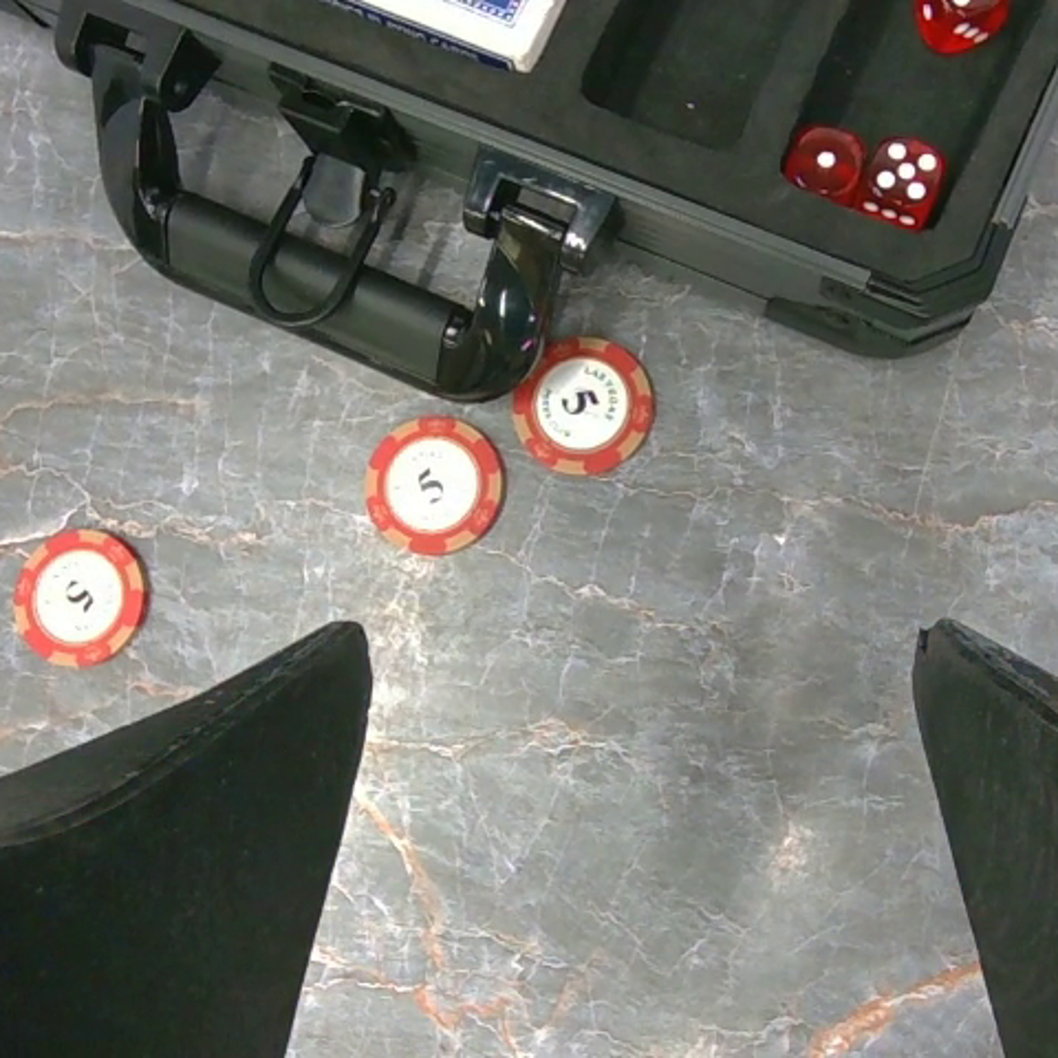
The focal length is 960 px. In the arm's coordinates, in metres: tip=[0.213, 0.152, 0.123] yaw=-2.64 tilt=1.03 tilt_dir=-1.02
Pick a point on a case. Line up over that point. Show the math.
Case: pixel (611, 148)
Spot straight below the gripper: (676, 652)
Error right in the picture: about -0.013 m
Error up in the picture: about 0.116 m
Picture right, in the arm's axes = (cos(yaw), sin(yaw)) = (cos(-2.64), sin(-2.64)) = (-0.877, -0.481)
Picture up, in the arm's axes = (-sin(yaw), cos(yaw)) = (0.481, -0.877)
Move = error right * picture right + error up * picture up = -0.013 * (-0.877, -0.481) + 0.116 * (0.481, -0.877) = (0.067, -0.095) m
Target = tip + move = (0.213, 0.152) + (0.067, -0.095) = (0.280, 0.057) m
Distance to move = sqrt(0.067^2 + (-0.095)^2) = 0.116 m
Lined up to begin with (within 0.02 m)? 0.116 >= 0.02, so no
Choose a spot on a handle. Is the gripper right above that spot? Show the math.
Handle: pixel (457, 351)
Spot straight below the gripper: (676, 652)
Error right in the picture: about -0.057 m
Error up in the picture: about 0.078 m
Picture right, in the arm's axes = (cos(yaw), sin(yaw)) = (cos(-2.64), sin(-2.64)) = (-0.877, -0.481)
Picture up, in the arm's axes = (-sin(yaw), cos(yaw)) = (0.481, -0.877)
Move = error right * picture right + error up * picture up = -0.057 * (-0.877, -0.481) + 0.078 * (0.481, -0.877) = (0.088, -0.041) m
Target = tip + move = (0.213, 0.152) + (0.088, -0.041) = (0.301, 0.111) m
Distance to move = sqrt(0.088^2 + (-0.041)^2) = 0.097 m
Lined up (within 0.02 m)? 0.097 >= 0.02, so no
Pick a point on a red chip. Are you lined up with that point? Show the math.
Red chip: pixel (80, 600)
Spot straight below the gripper: (676, 652)
Error right in the picture: about -0.173 m
Error up in the picture: about 0.014 m
Picture right, in the arm's axes = (cos(yaw), sin(yaw)) = (cos(-2.64), sin(-2.64)) = (-0.877, -0.481)
Picture up, in the arm's axes = (-sin(yaw), cos(yaw)) = (0.481, -0.877)
Move = error right * picture right + error up * picture up = -0.173 * (-0.877, -0.481) + 0.014 * (0.481, -0.877) = (0.158, 0.071) m
Target = tip + move = (0.213, 0.152) + (0.158, 0.071) = (0.371, 0.223) m
Distance to move = sqrt(0.158^2 + 0.071^2) = 0.173 m
Lined up (within 0.02 m)? 0.173 >= 0.02, so no
